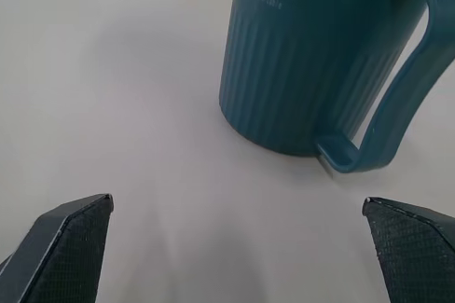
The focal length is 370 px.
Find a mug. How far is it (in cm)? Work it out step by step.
Position in the image: (320, 67)
Opposite edges: (222, 68), (445, 68)
Size in the image = 445 - 222 = 223 px
Real size: about 9.7 cm
Distance from the camera = focal length * real size / size in the image = 370 * 9.7 / 223 = 16.1 cm
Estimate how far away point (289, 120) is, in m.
0.173
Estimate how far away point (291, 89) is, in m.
0.162
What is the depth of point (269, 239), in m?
0.148
